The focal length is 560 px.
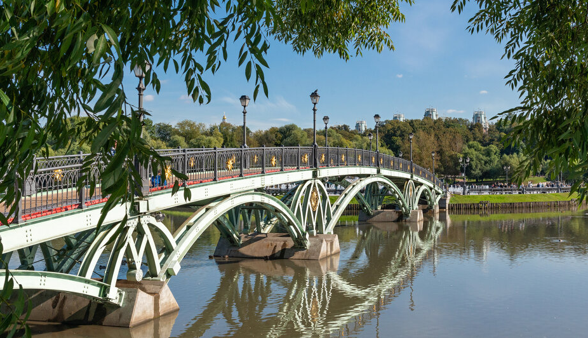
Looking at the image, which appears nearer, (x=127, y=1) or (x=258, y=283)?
(x=127, y=1)

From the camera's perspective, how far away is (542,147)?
234 inches

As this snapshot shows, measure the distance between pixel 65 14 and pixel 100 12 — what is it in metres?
0.93

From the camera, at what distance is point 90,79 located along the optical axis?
3164mm

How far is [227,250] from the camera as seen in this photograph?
25824mm

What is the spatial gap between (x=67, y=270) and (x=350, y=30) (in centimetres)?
905

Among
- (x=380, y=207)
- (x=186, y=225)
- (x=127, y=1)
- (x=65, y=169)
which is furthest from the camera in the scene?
(x=380, y=207)

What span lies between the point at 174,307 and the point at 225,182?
4.10m

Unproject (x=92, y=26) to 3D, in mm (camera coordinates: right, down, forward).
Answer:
(-1067, -755, 3006)

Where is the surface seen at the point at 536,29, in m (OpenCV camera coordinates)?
(3.00, -1.73, 6.87)

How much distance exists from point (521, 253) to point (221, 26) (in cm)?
2691

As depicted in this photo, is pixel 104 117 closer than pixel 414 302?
Yes

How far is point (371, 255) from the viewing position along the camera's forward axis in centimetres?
2799

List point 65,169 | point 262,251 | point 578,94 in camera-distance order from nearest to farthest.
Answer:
point 578,94 < point 65,169 < point 262,251

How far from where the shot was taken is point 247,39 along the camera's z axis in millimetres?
3916

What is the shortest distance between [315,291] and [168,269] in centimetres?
596

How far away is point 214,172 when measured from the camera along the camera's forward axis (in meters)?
17.5

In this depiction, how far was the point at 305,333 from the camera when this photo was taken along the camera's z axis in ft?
49.1

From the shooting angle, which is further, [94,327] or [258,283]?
[258,283]

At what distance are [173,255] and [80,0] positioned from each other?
13.0 metres

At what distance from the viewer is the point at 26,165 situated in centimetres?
324

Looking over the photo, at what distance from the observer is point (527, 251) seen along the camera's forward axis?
92.7 ft

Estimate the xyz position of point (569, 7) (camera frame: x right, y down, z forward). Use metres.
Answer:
(3.45, -2.02, 6.90)
